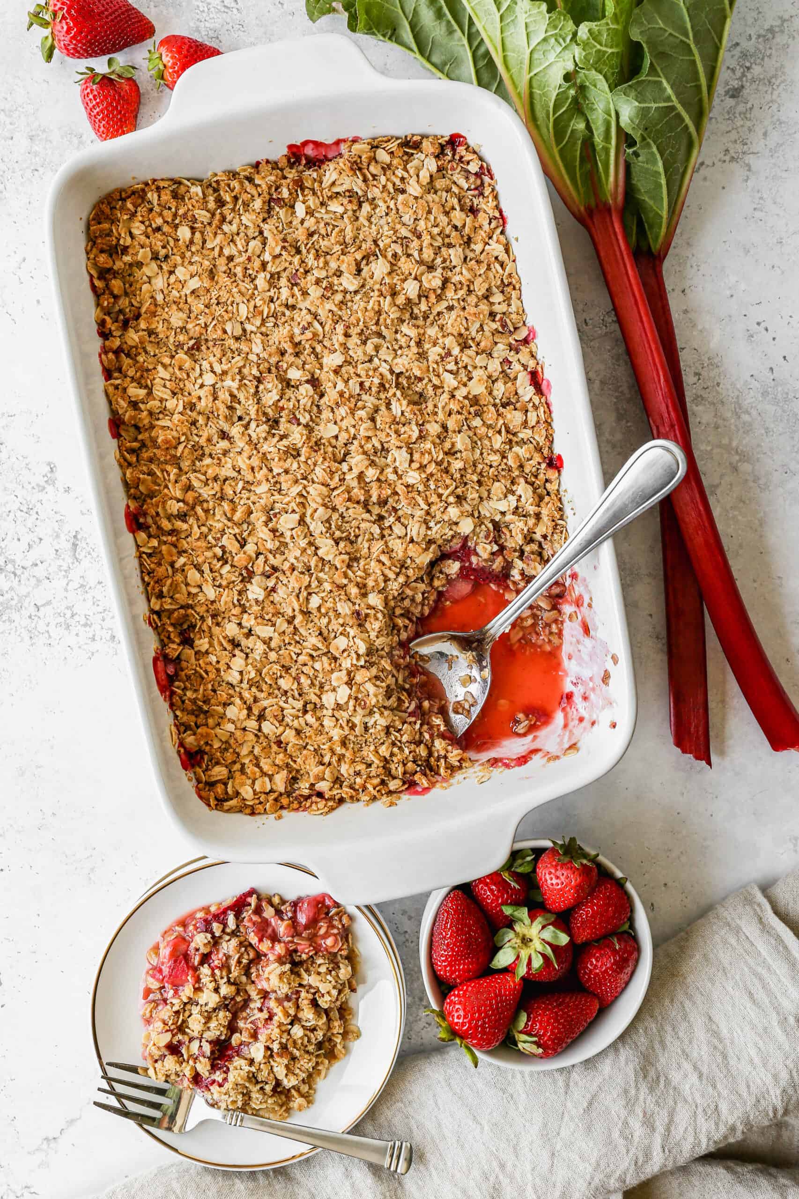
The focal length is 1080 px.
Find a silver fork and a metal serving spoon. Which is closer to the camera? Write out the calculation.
Silver fork: pixel (193, 1114), depth ≈ 54.5 cm
Metal serving spoon: pixel (600, 525), depth ≈ 47.1 cm
Comparison: 47.1 < 54.5
Answer: metal serving spoon
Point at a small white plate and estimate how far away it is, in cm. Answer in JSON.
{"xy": [341, 1077], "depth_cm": 55.7}
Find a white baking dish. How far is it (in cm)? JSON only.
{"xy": [239, 137], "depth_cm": 49.4}
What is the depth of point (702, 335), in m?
0.562
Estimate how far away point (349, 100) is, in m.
0.484
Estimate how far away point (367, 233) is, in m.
0.511
